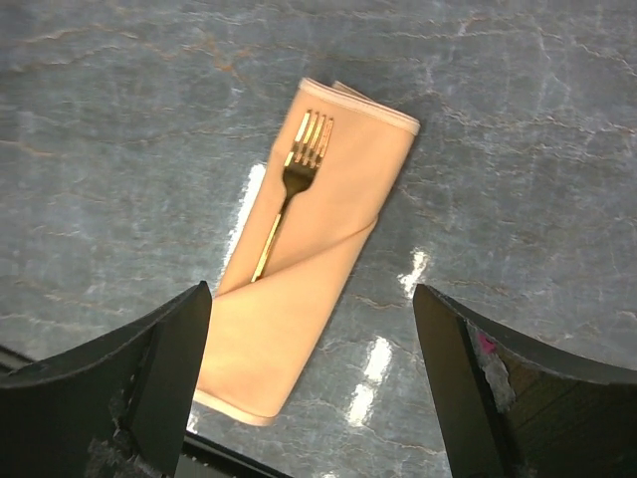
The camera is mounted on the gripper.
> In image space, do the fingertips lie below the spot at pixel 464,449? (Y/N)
N.
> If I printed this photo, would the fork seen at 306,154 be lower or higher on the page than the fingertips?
The fork seen at 306,154 is higher in the photo.
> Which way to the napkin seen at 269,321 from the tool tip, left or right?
In this image, the napkin seen at 269,321 sits on the gripper's left.
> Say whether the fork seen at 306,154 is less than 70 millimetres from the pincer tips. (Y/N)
N.
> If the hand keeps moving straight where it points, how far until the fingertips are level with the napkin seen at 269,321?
The fingertips would draw level with the napkin seen at 269,321 after a forward move of 0.062 metres.
